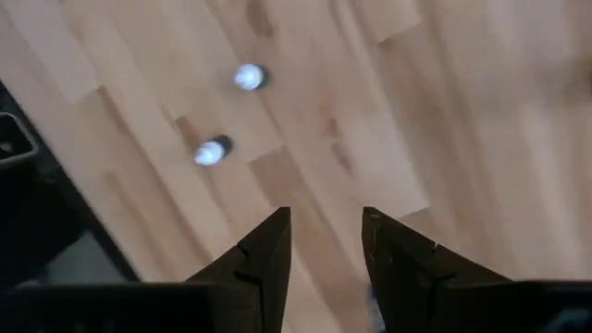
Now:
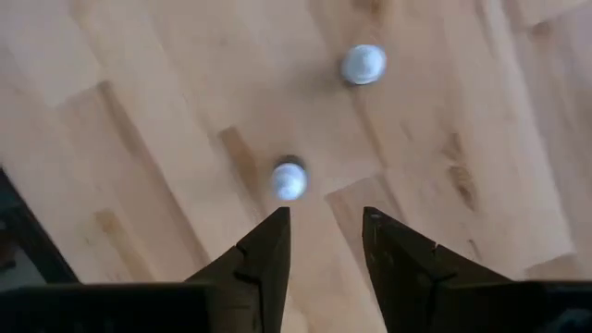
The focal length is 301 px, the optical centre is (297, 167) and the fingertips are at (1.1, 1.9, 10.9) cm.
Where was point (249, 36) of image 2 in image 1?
[188, 53]
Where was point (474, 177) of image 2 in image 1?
[352, 151]
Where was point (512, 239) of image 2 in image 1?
[384, 198]
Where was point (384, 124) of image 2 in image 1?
[282, 113]
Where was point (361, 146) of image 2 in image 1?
[268, 129]
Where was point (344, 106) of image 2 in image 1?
[253, 102]
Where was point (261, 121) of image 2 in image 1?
[201, 112]
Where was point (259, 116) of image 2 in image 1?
[199, 108]
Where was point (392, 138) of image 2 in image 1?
[289, 123]
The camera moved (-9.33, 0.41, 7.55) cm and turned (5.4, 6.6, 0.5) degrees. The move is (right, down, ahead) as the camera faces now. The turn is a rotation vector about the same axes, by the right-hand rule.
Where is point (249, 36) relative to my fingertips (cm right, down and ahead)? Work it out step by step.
Match in image 1: (188, 53)
Lens distortion: small
Corrected for the turn = (188, 53) rotated by (-5.4, -6.6, -0.5) degrees = (150, 81)
Parallax in x = 150 - 249 = -99 px
Pixels from centre = 150 - 297 = -147 px
Depth = (focal length * move right - pixels from centre * move ahead) / parallax = (301 * (-9.33) - (-147) * 7.55) / (-99) = (-2808.33 - (-1109.85)) / (-99) = -1698.48 / (-99) = 17.2 cm
Right of the camera = (x - centre x) * depth / focal length = (249 - 297) * 17.2 / 301 = -2.7 cm
Down from the camera = (y - centre y) * depth / focal length = (36 - 167) * 17.2 / 301 = -7.5 cm
Offset = (right, down, depth) - fingertips = (-2.7, -7.5, 17.2) - (1.1, 1.9, 10.9) = (-3.8, -9.4, 6.3) cm
If I closed now, would that point be between the fingertips? no
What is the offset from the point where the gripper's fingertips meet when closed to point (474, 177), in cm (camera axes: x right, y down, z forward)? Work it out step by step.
Match in image 1: (352, 151)
Lens distortion: small
Corrected for the turn = (352, 151) rotated by (-5.4, -6.6, -0.5) degrees = (317, 179)
Parallax in x = 317 - 474 = -157 px
Pixels from centre = 317 - 297 = 20 px
Depth = (focal length * move right - pixels from centre * move ahead) / parallax = (301 * (-9.33) - 20 * 7.55) / (-157) = (-2808.33 - 151) / (-157) = -2959.33 / (-157) = 18.8 cm
Right of the camera = (x - centre x) * depth / focal length = (474 - 297) * 18.8 / 301 = 11.1 cm
Down from the camera = (y - centre y) * depth / focal length = (177 - 167) * 18.8 / 301 = 0.6 cm
Offset = (right, down, depth) - fingertips = (11.1, 0.6, 18.8) - (1.1, 1.9, 10.9) = (10.0, -1.3, 7.9) cm
If I closed now, would that point be between the fingertips? no
